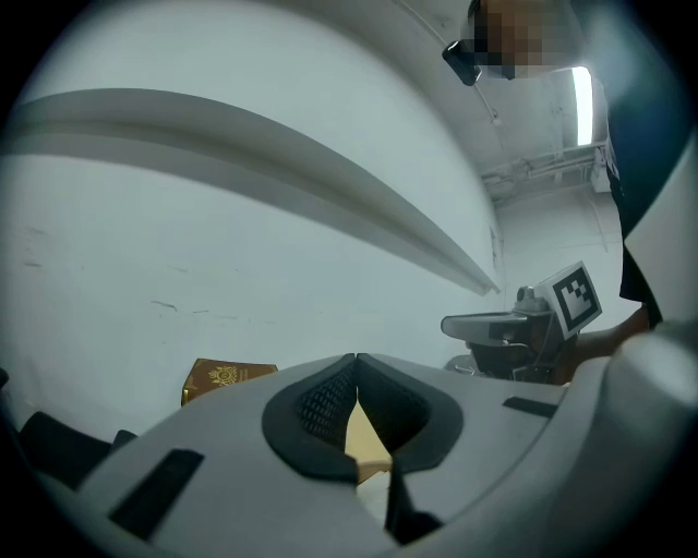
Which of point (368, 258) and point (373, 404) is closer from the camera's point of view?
point (373, 404)

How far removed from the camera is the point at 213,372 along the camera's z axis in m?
0.282

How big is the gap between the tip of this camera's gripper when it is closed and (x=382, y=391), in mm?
33

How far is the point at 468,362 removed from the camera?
3.159ft

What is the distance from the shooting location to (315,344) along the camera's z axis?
0.513 metres

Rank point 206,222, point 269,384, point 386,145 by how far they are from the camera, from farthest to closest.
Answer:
1. point 386,145
2. point 206,222
3. point 269,384

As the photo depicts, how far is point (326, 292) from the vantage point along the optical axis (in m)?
0.546

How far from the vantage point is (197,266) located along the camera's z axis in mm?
329

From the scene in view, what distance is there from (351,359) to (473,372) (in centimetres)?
115.0

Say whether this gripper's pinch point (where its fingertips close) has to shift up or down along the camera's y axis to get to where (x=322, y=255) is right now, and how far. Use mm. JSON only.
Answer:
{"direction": "up", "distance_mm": 126}

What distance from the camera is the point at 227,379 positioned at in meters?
0.279

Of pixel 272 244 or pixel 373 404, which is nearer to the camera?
pixel 373 404

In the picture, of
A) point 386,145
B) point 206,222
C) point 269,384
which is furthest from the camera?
point 386,145

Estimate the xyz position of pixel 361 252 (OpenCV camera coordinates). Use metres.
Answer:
(0.040, -0.098, 0.639)

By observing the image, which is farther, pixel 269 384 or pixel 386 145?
pixel 386 145

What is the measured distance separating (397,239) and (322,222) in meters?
0.398

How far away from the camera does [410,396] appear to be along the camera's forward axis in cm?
6.4

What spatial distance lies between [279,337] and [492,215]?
2.956 meters

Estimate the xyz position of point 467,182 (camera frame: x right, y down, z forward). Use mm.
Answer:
(1078, -882, 1219)

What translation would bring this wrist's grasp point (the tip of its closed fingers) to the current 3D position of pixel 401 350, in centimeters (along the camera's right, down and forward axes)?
(24.6, 31.5, 65.7)

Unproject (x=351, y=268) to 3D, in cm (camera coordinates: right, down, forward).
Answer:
(0.2, -3.2, 60.9)

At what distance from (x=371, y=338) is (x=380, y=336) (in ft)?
0.166

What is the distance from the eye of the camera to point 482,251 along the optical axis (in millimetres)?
1276

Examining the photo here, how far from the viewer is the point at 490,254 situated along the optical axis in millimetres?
1515

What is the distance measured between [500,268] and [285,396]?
291.3 centimetres

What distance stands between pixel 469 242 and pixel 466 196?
438 millimetres

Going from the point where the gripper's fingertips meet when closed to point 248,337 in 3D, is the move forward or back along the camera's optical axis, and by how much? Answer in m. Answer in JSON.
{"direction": "forward", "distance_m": 0.287}
